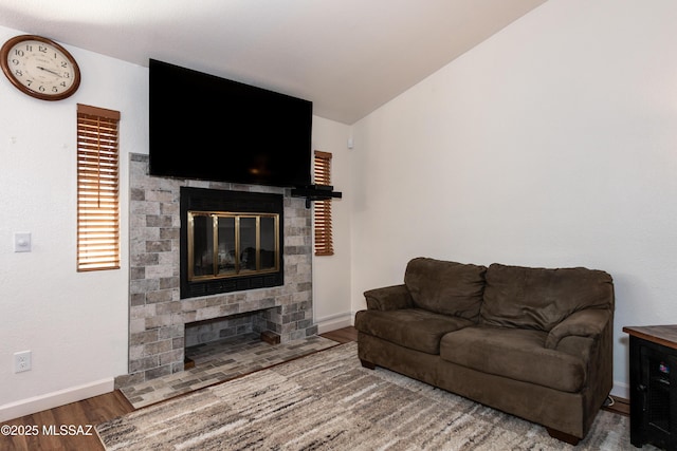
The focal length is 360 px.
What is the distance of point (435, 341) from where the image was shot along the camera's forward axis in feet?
8.79

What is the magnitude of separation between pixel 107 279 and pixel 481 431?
9.35ft

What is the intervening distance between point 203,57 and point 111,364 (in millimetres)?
2557

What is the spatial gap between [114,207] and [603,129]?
12.5 ft

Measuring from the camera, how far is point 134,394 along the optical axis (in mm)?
2734

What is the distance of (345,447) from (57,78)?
3.10 metres

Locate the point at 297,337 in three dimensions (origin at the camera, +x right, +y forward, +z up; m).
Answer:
(-0.46, 4.07, -1.26)

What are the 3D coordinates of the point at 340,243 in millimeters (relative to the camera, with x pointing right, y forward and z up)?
(20, 4637, -230)

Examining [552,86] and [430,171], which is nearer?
[552,86]

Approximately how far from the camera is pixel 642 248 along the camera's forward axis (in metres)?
2.57

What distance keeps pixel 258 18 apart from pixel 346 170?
2.31m

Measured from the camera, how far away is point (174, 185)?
3115 millimetres

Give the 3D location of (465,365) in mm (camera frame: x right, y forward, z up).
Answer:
(875, 2488, -965)

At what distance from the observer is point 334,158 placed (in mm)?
4559

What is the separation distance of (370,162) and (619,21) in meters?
2.59

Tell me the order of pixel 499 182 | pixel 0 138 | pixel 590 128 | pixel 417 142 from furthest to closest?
pixel 417 142 → pixel 499 182 → pixel 590 128 → pixel 0 138

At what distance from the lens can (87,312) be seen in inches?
107

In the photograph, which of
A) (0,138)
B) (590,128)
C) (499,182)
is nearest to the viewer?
(0,138)

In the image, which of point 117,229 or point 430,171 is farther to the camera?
point 430,171

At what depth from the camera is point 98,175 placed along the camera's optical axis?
109 inches

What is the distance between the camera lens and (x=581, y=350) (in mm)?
2061

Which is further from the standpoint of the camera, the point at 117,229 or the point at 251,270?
the point at 251,270

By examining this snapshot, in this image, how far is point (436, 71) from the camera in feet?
12.6
